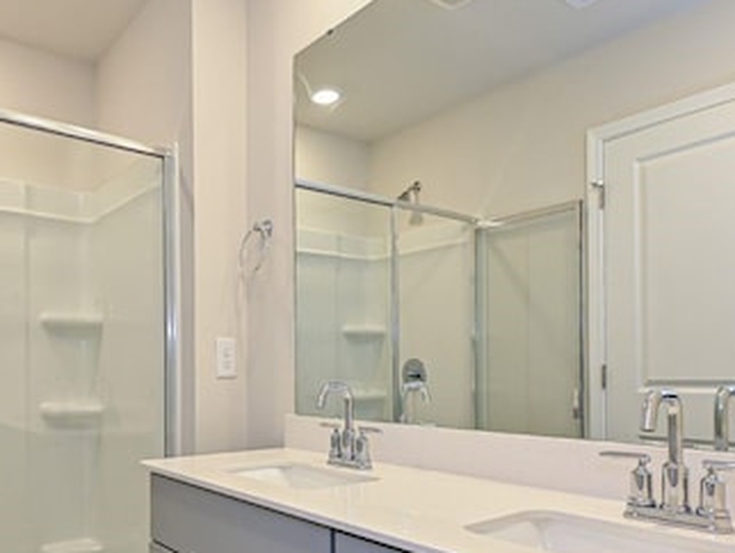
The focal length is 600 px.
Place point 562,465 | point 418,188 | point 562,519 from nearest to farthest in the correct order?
1. point 562,519
2. point 562,465
3. point 418,188

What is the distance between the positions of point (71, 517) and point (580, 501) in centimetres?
195

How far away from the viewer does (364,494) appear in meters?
1.23

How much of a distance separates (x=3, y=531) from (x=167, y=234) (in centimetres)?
133

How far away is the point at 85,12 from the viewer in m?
2.41

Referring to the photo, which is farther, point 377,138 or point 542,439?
point 377,138

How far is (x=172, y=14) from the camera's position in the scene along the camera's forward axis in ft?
7.31

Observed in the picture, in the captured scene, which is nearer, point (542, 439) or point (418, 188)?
point (542, 439)

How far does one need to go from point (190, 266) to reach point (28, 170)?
3.33 ft

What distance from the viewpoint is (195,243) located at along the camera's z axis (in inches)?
78.7

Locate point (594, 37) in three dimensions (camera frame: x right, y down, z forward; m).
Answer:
(0.43, -0.46, 1.44)

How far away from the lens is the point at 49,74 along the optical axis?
2.65 meters

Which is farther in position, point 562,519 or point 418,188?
point 418,188

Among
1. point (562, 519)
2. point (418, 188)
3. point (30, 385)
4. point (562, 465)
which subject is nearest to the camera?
point (562, 519)

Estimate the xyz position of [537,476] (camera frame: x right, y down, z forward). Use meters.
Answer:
(0.35, 0.44, 1.34)

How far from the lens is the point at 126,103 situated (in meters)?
2.48

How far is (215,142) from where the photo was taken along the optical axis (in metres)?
2.10

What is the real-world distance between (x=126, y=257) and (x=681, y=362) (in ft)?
5.96

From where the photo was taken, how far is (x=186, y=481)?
1294mm

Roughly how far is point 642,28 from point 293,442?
1.32 m

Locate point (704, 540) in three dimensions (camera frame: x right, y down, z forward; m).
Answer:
(0.48, 0.39, 0.95)

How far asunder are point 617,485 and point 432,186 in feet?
2.80

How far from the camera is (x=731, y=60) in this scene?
1.25 meters
